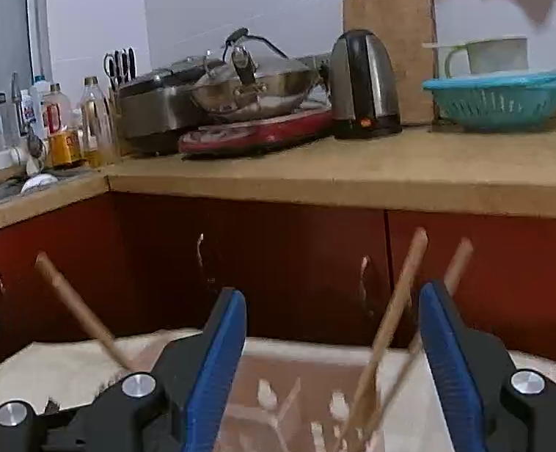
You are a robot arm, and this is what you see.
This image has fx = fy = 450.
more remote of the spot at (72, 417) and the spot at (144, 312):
the spot at (144, 312)
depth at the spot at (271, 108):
94.2 centimetres
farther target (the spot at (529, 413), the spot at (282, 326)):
the spot at (282, 326)
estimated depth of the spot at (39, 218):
89.9 centimetres
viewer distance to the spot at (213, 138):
91.9 centimetres
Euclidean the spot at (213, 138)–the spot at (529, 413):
89.8 centimetres
